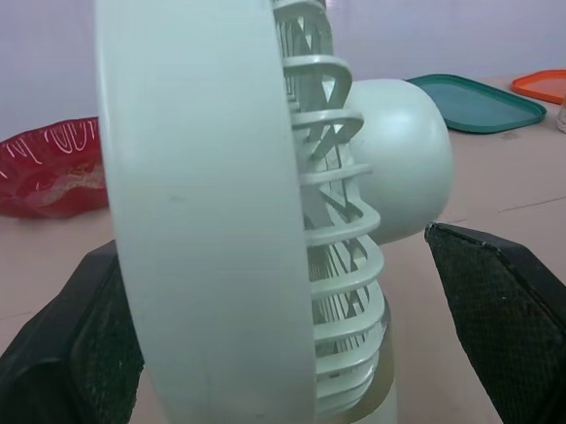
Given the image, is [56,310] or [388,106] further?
[388,106]

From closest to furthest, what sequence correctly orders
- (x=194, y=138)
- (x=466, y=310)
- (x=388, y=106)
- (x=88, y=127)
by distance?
(x=194, y=138) < (x=466, y=310) < (x=388, y=106) < (x=88, y=127)

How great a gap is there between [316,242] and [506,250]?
0.126 feet

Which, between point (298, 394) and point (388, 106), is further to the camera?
point (388, 106)

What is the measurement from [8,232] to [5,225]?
1.6cm

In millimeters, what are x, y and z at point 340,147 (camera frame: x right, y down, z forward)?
(10, -11, 69)

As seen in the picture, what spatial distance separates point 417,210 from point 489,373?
4.4 centimetres

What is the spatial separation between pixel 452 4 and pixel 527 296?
0.851 m

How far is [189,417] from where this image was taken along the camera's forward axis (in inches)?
2.44

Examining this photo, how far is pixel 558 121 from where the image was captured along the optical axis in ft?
1.654

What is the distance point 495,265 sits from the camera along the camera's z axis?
2.83 inches

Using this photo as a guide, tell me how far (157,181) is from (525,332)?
0.064 metres

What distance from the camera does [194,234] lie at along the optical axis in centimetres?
5.4

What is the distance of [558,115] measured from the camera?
1.660 feet

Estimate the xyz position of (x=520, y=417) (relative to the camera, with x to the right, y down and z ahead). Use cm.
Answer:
(4.1, 3.5, 6.5)

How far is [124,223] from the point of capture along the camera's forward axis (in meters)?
0.054

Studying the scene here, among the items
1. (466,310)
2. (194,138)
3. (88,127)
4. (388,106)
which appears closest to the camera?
(194,138)

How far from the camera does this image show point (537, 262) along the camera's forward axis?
2.72 inches

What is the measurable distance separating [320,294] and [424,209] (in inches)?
2.17

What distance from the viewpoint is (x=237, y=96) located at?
55 mm

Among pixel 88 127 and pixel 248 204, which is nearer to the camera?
pixel 248 204

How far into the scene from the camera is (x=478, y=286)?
7.7 centimetres

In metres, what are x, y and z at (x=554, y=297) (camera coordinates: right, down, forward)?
(0.044, 0.014, 0.062)
